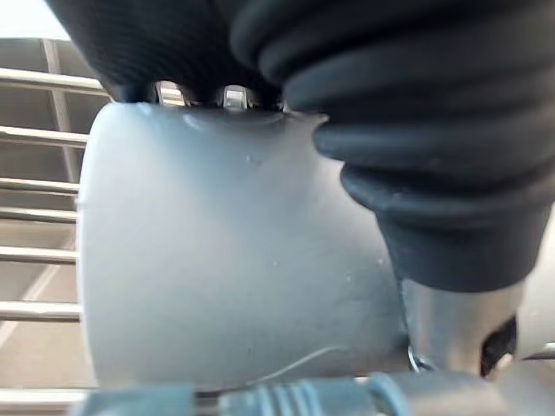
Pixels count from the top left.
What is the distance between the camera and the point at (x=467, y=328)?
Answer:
67 millimetres
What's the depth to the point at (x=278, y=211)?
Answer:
77 millimetres
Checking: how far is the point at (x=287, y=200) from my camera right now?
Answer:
78 millimetres
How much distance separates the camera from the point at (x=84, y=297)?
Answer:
74 millimetres
